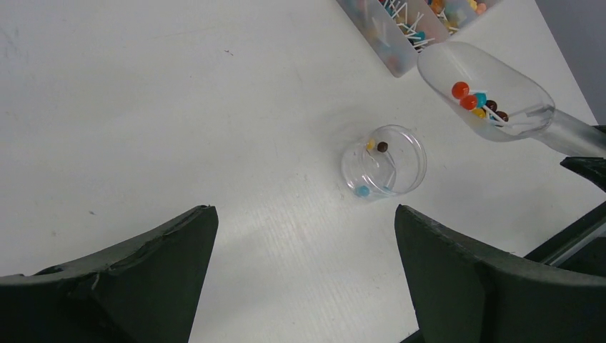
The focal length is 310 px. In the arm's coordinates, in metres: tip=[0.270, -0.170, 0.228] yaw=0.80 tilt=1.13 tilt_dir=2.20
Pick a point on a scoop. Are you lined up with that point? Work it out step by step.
Scoop: pixel (453, 62)
Going straight down, the gripper lands at: (242, 231)
Gap right in the image ≈ 0.139 m
Gap up in the image ≈ 0.131 m
Image right, in the arm's axes = (cos(yaw), sin(yaw)) = (cos(0.80), sin(0.80)) = (0.697, 0.717)
Image up, in the arm's axes = (-sin(yaw), cos(yaw)) = (-0.717, 0.697)
Move = gap right · image right + gap up · image up = 0.139 · (0.697, 0.717) + 0.131 · (-0.717, 0.697) = (0.003, 0.191) m
New position = tip + move = (0.270, -0.170) + (0.003, 0.191) = (0.273, 0.021) m
Length of the move = √(0.003² + 0.191²) = 0.191 m
Lined up (within 0.02 m)? 0.191 ≥ 0.02, so no
